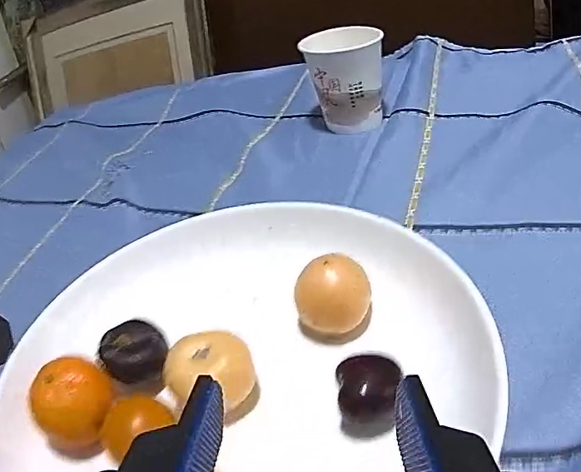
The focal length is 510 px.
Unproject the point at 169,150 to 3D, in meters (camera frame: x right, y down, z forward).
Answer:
(-0.120, -0.085, 0.494)

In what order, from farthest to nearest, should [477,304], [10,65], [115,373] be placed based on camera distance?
[10,65] → [115,373] → [477,304]

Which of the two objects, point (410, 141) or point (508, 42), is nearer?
point (410, 141)

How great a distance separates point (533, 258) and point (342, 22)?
1.068m

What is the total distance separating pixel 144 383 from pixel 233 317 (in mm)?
64

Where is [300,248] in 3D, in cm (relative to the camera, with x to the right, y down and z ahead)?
(0.6, 0.7, 30.3)

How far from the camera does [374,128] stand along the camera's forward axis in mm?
449

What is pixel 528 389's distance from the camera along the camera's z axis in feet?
0.706

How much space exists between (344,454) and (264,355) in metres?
0.074

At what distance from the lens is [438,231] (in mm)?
323

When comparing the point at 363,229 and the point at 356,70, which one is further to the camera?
the point at 356,70

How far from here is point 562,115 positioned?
1.311ft

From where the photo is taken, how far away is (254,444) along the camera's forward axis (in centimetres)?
22.2

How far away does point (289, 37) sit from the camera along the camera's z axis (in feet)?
4.113

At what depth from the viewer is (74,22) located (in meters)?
1.330

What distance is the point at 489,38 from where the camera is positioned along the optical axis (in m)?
1.112

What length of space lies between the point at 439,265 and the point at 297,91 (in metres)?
0.350

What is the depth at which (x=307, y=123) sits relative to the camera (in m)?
0.483

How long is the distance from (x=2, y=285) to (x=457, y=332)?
0.357 meters

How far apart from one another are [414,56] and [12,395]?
0.505 meters

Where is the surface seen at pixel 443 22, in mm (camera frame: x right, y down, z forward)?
(364, -520, 1129)

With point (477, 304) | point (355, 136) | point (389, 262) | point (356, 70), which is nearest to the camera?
point (477, 304)

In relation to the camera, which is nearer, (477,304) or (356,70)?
(477,304)
